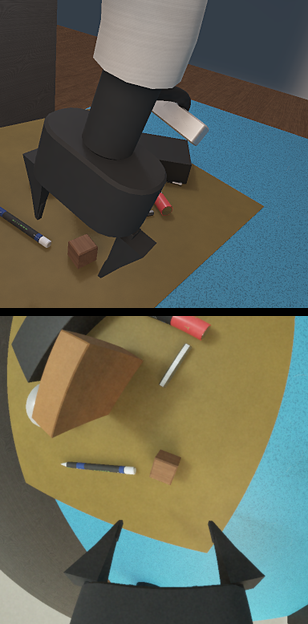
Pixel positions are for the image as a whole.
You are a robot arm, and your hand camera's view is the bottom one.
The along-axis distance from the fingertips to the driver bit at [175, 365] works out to 4 cm.
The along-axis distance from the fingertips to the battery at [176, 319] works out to 3 cm.
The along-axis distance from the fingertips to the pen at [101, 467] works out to 7 cm.
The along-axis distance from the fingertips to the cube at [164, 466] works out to 3 cm.
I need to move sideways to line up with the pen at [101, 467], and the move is 8 cm to the left.
